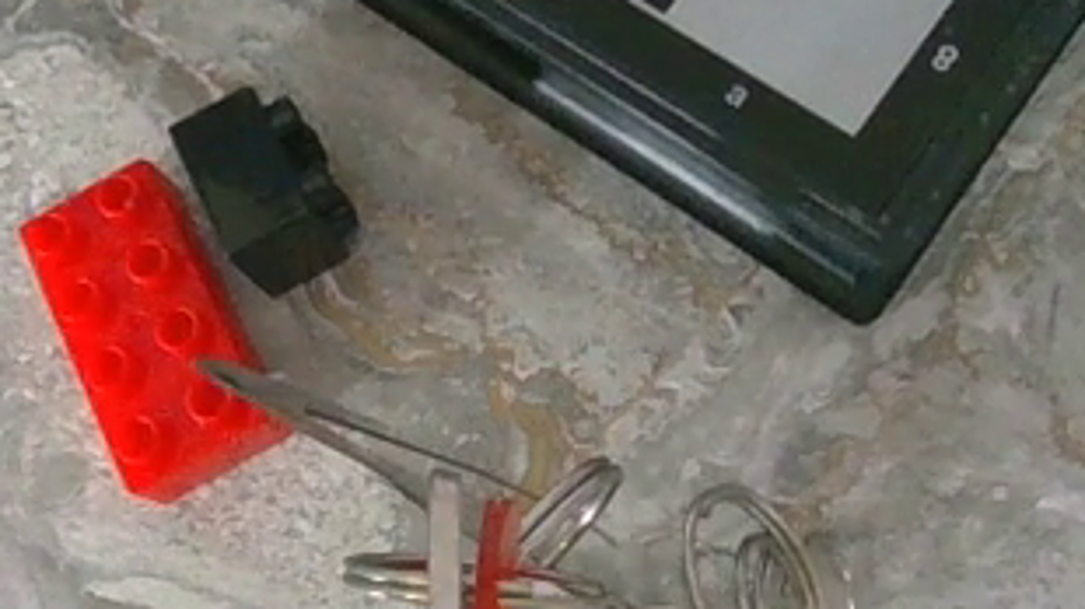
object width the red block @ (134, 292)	3.3 centimetres
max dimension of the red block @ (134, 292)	6.5 centimetres
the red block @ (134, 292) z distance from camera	27.4 centimetres
